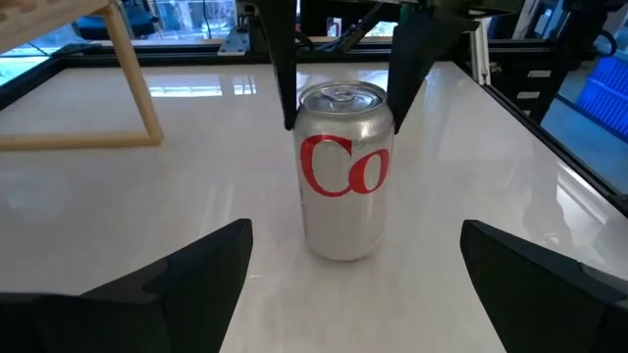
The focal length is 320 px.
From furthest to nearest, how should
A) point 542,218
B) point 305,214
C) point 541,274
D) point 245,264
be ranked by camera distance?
1. point 542,218
2. point 305,214
3. point 245,264
4. point 541,274

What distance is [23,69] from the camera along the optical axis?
51.9 centimetres

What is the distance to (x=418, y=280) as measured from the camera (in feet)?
0.78

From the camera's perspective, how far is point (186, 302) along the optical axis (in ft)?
0.22

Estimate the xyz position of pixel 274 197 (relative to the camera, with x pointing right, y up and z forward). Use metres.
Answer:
(-0.041, -0.017, 0.306)

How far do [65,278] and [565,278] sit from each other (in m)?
0.30

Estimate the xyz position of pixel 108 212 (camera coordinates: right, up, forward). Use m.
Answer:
(-0.191, -0.029, 0.288)

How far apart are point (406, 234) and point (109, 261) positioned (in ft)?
0.79

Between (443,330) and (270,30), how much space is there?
213 millimetres

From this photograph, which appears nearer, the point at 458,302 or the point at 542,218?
the point at 458,302

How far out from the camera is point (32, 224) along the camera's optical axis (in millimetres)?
277

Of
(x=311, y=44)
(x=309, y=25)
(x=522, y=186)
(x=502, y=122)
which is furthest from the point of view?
(x=309, y=25)

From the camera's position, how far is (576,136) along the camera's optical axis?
2005mm

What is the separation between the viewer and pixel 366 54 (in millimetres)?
589

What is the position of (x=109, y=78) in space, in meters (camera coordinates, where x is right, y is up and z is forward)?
(-0.346, 0.169, 0.525)

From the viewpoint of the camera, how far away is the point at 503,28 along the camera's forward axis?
1.93m

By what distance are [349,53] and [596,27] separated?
0.47m

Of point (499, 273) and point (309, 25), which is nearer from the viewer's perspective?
point (499, 273)

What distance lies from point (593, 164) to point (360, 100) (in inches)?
86.82

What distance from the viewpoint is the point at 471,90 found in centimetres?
49.8

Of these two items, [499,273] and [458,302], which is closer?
[499,273]

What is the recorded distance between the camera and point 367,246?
240 millimetres

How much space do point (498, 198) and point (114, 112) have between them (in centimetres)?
49.0
